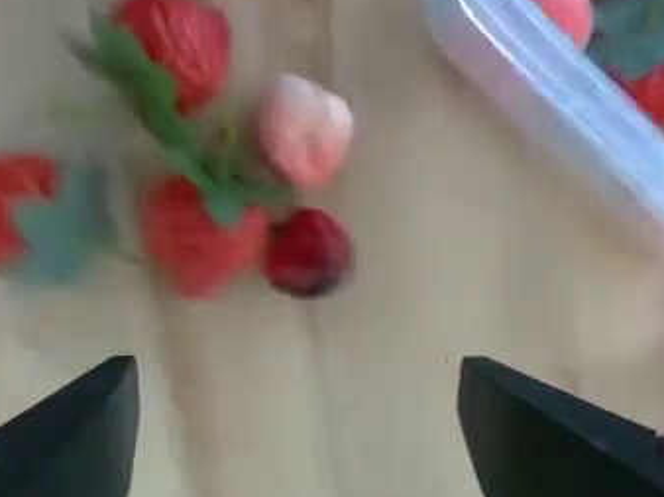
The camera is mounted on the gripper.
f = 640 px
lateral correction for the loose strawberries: left
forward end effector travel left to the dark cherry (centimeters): 7
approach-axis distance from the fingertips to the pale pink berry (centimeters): 7
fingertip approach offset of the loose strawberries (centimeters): 6
